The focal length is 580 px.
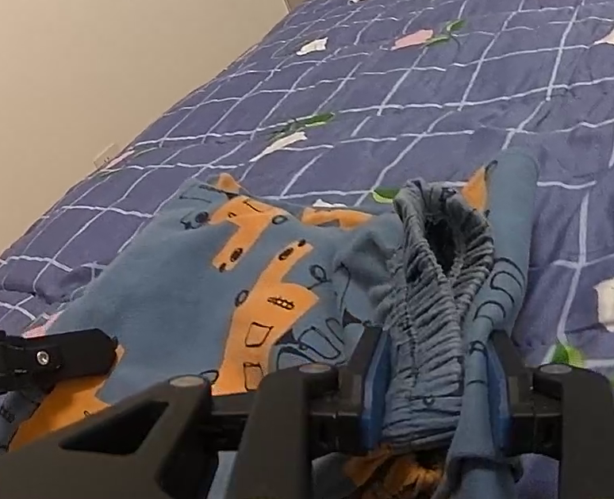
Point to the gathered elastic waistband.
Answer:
(443, 273)

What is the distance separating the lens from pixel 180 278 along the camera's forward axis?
274 millimetres

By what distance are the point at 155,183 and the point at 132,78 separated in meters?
1.168

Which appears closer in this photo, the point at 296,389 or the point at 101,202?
the point at 296,389

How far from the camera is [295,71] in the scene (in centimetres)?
62.7

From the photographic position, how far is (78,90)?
4.646ft

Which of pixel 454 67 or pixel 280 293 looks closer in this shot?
pixel 280 293

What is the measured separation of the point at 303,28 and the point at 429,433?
0.780 m

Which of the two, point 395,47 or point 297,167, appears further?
point 395,47

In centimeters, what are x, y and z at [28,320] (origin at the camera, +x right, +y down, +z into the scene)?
(-21.5, 5.6, 41.3)

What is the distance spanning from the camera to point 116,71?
1500 millimetres

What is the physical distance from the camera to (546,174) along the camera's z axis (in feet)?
0.970

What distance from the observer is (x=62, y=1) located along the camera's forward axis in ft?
4.416

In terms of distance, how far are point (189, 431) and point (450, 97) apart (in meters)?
0.388

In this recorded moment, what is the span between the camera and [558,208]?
10.42 inches

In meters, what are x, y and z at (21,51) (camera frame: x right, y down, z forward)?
(-0.730, -0.458, 1.277)

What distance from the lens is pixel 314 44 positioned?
2.340 feet

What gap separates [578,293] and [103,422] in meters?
0.181
